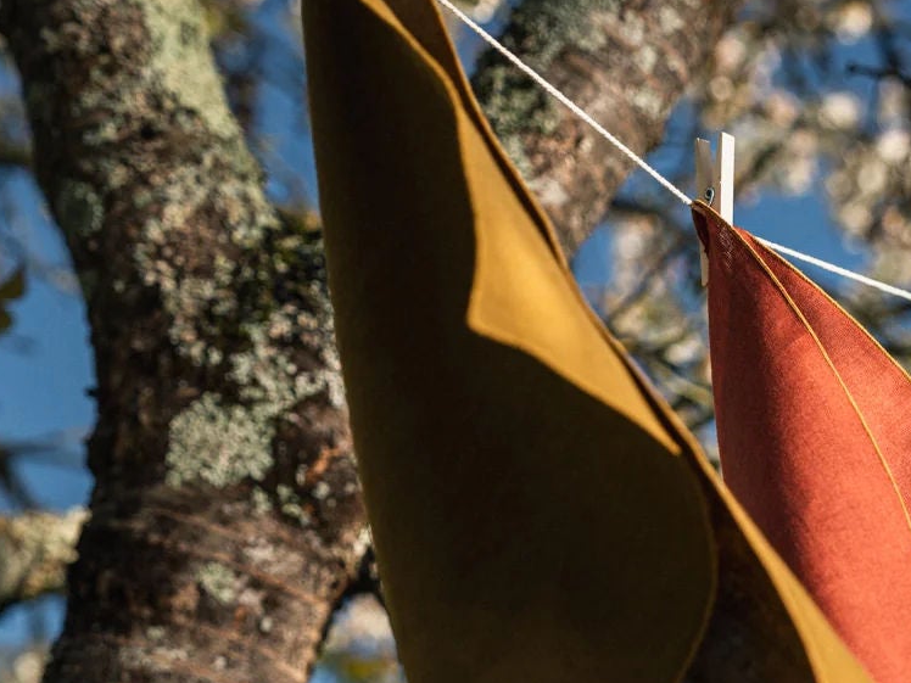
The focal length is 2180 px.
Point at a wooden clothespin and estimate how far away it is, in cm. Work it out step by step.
Location: (714, 177)
Endpoints: (703, 284), (719, 132)
Size in the image = sqrt((719 - 703)^2 + (284 - 132)^2) = 153 px
Physical size ≈ 6.5 cm
Distance from the camera = focal length * physical size / size in the image = 2180 * 6.5 / 153 = 92.6 cm
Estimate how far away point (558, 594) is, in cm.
65.5
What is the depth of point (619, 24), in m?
1.08
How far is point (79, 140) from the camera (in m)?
1.03
